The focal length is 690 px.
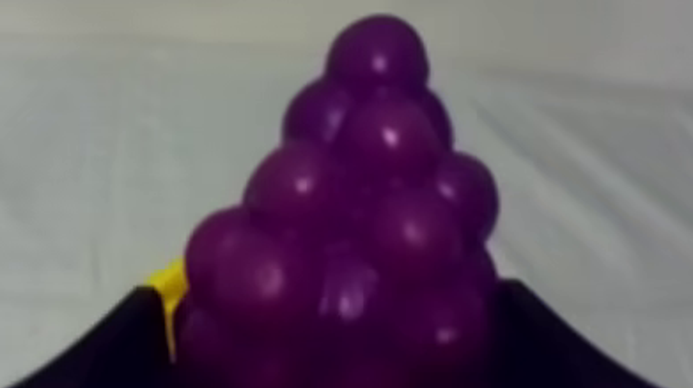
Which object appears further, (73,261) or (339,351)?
(73,261)

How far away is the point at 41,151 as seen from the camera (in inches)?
16.73

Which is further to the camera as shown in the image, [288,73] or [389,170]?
[288,73]

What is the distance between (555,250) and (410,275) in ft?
1.296

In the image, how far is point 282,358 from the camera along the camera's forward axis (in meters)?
0.104

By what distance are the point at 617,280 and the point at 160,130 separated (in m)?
0.341

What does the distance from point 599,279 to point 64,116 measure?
39.3cm

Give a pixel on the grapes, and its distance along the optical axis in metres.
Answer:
[351, 259], 0.108 metres

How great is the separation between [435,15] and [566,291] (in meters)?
0.221

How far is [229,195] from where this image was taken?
44.1 centimetres

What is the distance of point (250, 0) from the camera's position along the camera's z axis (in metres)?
0.466

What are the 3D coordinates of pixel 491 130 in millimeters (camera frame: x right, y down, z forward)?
(111, -48, 517)

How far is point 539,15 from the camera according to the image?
0.500 m

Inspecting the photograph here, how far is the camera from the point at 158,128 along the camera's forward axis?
0.453 m

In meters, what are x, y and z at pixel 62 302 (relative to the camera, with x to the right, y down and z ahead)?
(-0.168, 0.066, 0.383)

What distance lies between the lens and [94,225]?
0.410 m

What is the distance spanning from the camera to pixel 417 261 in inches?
4.17

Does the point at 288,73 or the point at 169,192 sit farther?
the point at 288,73
